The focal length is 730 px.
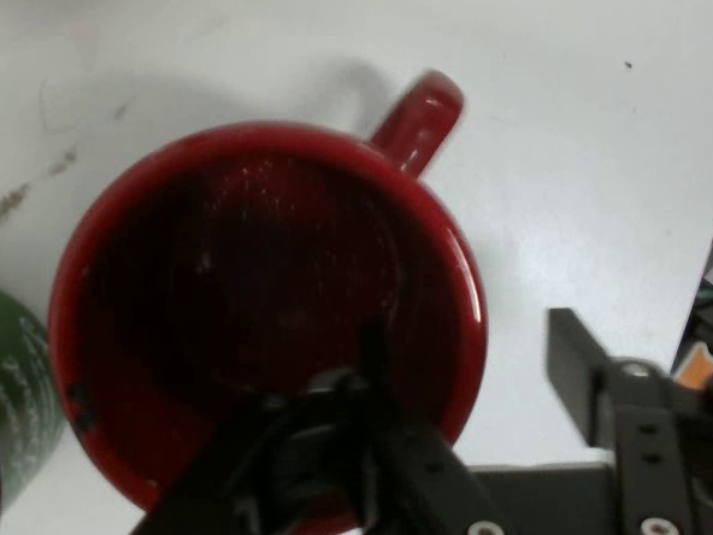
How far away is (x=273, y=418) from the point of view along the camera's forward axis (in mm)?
137

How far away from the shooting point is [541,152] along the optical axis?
25.1 centimetres

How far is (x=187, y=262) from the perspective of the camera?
24.2 centimetres

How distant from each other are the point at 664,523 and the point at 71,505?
8.73 inches

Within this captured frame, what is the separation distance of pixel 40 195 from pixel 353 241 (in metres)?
0.104

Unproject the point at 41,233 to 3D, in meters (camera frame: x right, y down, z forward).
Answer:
(-0.104, -0.011, 0.241)

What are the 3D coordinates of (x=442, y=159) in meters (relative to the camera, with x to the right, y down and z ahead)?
(0.029, -0.037, 0.248)

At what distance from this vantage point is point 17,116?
0.766 ft

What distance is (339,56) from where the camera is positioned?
0.240 metres

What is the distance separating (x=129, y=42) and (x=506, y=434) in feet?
0.612

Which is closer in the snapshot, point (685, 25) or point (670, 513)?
point (670, 513)

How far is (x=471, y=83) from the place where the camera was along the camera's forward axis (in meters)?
0.245

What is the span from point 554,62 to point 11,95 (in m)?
0.177

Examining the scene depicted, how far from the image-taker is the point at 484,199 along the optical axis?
9.92 inches

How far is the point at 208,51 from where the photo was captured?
0.236 meters

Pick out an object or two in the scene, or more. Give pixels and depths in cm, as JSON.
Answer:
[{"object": "glossy red mug", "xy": [261, 303], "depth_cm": 24.9}]

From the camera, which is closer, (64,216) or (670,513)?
(670,513)
